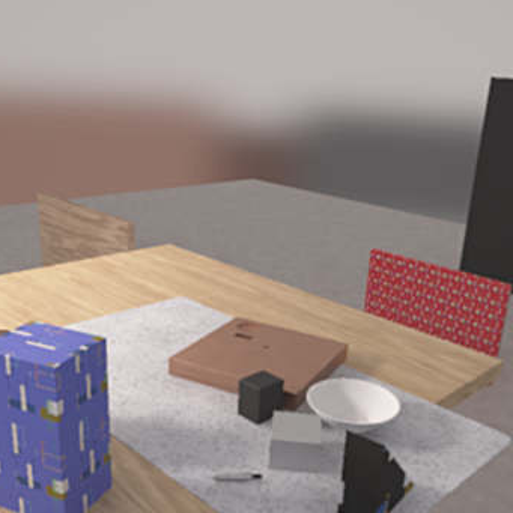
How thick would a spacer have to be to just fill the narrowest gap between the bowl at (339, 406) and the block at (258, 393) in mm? 30
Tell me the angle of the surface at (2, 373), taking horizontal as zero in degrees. 90
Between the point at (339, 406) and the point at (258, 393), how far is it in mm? 121
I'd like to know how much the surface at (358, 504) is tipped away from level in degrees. 90
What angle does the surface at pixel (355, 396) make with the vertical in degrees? 48
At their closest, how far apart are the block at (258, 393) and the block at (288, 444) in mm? 33
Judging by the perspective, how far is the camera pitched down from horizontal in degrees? 16
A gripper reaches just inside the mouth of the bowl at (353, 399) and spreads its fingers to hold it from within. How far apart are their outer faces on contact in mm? 111
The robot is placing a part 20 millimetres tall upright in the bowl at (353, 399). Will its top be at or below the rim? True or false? True.
